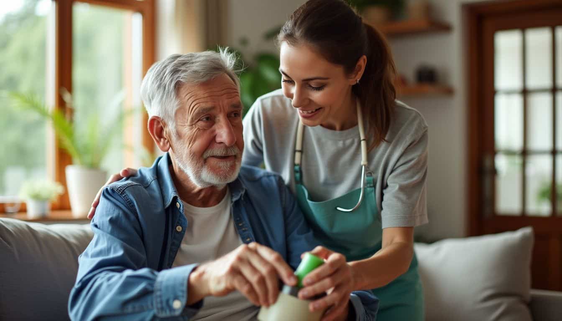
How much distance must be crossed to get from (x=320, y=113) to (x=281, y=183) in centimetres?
31

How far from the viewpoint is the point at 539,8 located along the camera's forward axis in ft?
14.8

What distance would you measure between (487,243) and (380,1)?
2.80 metres

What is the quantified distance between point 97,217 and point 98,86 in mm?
3025

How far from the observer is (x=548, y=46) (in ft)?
14.9

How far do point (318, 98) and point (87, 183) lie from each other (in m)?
2.49

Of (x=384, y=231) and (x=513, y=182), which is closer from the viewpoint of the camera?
(x=384, y=231)

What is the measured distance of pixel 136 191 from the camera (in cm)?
151

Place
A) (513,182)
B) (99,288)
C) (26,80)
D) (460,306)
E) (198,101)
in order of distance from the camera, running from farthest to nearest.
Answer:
1. (513,182)
2. (26,80)
3. (460,306)
4. (198,101)
5. (99,288)

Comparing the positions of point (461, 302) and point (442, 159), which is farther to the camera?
point (442, 159)

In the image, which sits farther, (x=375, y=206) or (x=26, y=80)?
(x=26, y=80)

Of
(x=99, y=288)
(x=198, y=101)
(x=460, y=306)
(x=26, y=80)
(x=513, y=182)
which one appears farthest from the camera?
(x=513, y=182)

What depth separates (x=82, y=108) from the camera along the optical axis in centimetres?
411

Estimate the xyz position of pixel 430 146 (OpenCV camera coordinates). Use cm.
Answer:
(127, -12, 488)

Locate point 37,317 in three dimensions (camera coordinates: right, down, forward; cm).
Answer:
(-68, 44, 160)

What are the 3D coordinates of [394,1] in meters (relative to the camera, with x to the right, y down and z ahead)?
(0.95, -1.32, 4.78)

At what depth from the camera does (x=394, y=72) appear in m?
1.77

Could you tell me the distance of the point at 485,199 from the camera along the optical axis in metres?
4.80

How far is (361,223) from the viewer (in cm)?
173

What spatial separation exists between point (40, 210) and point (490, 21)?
3725 mm

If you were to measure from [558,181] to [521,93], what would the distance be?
0.76m

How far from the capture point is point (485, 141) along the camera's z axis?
4.77 metres

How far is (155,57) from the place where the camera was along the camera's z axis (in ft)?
14.3
